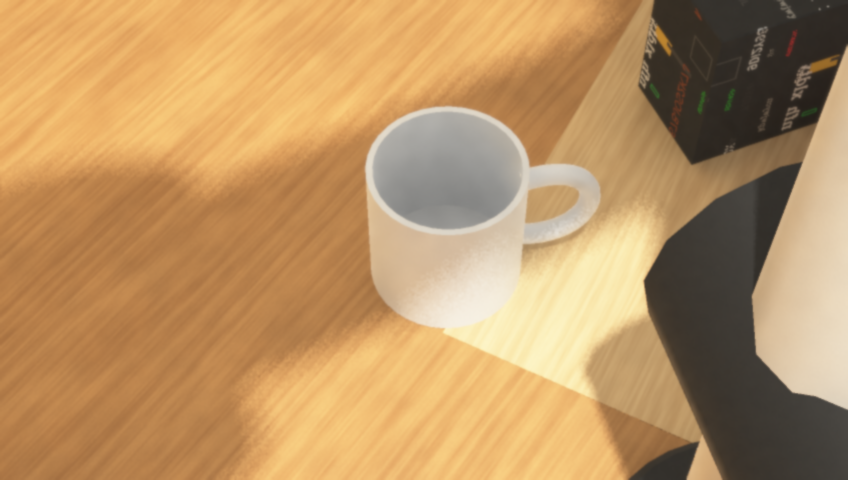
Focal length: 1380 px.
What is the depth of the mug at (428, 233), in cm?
68.3
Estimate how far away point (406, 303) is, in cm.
65.5
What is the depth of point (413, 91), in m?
0.753
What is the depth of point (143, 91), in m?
0.753
